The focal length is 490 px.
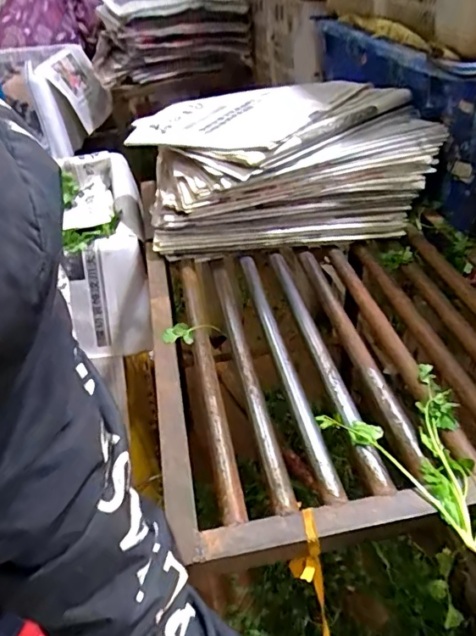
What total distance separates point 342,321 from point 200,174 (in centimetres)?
31.1

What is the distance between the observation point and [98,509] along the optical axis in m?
0.29

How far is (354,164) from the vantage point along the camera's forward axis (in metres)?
0.75

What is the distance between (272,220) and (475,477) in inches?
19.37

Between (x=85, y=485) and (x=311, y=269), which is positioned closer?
(x=85, y=485)

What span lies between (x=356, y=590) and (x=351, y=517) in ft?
2.70

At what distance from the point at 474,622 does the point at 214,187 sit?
1033 millimetres

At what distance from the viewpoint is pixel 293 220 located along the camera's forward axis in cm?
79.8

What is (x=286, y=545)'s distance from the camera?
1.416 ft

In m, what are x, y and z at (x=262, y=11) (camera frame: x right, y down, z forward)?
(0.084, -1.032, 1.662)

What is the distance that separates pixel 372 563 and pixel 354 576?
0.14 metres

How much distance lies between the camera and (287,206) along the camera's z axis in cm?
79.3

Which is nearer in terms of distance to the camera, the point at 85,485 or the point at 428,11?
the point at 85,485

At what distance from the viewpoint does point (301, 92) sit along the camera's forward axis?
0.95 meters

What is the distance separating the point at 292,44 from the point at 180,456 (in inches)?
54.05

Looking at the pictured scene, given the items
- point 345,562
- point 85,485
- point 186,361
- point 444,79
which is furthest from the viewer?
point 345,562

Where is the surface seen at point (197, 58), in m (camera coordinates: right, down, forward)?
(-0.147, -0.948, 1.802)

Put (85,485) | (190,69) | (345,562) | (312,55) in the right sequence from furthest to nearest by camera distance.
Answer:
1. (190,69)
2. (312,55)
3. (345,562)
4. (85,485)

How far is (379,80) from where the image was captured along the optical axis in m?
1.02

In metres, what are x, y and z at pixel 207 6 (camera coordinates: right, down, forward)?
(-0.103, -1.065, 1.688)

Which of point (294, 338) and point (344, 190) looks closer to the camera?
point (294, 338)

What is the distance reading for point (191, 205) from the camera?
74.0 cm

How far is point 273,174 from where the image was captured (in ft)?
2.36
